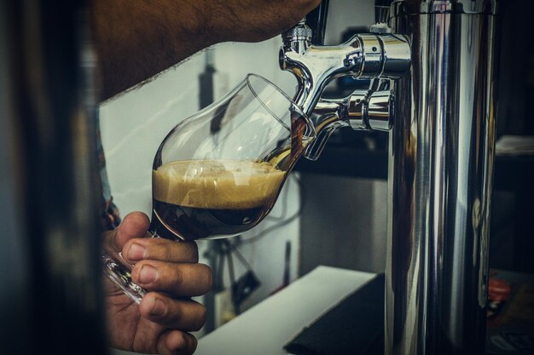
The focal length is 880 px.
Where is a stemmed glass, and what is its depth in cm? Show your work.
Pixel: (222, 169)
Edges: (114, 282), (288, 98)
Apparent size = √((288 − 114)² + (282 − 98)²) = 253 px
True size ≈ 16.0 cm
Depth = focal length × true size ÷ apparent size = 880 × 16.0 ÷ 253 = 55.7 cm
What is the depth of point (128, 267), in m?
0.607
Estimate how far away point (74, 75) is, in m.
0.306
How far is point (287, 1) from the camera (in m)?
0.551
